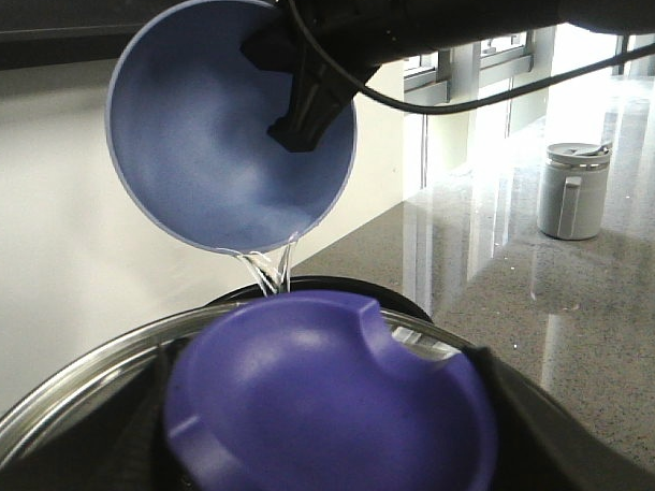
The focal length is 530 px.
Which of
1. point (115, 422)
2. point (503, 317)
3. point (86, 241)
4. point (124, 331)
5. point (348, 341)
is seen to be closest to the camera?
point (115, 422)

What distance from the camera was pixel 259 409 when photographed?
87 mm

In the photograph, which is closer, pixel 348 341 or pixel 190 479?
pixel 190 479

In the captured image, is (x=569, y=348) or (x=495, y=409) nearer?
(x=495, y=409)

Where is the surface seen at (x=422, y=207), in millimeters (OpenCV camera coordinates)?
(164, -65, 909)

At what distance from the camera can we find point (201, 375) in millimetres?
87

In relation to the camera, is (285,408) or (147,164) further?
(147,164)

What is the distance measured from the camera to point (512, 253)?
29.22 inches

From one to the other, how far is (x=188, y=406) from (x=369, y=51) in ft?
0.77

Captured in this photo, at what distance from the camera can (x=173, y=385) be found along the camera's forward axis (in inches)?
3.32

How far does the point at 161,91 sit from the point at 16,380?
0.959ft

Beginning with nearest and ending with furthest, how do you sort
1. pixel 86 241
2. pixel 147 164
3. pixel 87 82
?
pixel 147 164 < pixel 87 82 < pixel 86 241

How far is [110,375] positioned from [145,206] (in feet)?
0.32

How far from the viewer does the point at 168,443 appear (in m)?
0.08

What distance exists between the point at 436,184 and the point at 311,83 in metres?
0.77

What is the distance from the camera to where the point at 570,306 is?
2.006 feet

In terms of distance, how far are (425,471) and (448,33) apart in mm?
222

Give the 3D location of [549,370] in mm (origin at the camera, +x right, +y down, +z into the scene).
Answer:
(211, 118, 511)

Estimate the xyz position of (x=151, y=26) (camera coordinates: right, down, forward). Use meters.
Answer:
(-0.094, -0.118, 0.283)

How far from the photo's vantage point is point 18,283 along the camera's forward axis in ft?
1.43

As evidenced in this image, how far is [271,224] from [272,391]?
25.8 cm

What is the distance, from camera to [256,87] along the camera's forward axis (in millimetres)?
352

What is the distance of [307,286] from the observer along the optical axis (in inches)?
15.64
